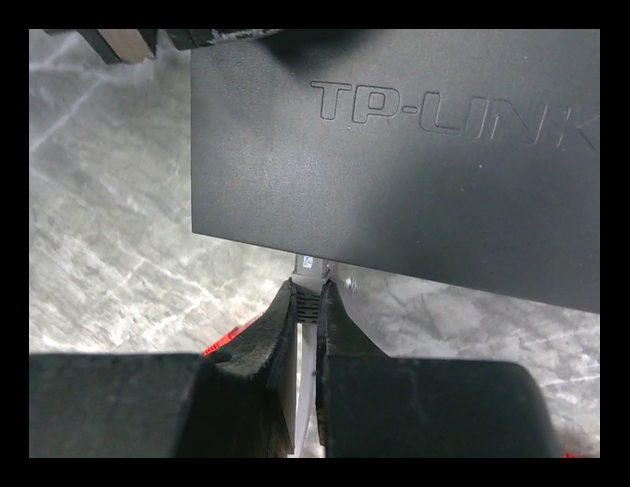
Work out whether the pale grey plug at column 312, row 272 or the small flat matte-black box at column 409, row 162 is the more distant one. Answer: pale grey plug
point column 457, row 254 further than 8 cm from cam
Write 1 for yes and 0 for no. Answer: 1
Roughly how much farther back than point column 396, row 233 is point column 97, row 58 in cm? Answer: 3.6
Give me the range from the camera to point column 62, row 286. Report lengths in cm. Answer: 19.7
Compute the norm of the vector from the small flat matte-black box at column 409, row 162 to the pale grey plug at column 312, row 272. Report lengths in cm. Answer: 5.5
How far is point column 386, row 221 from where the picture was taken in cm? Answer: 11.6
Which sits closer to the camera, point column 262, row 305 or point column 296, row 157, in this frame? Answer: point column 296, row 157
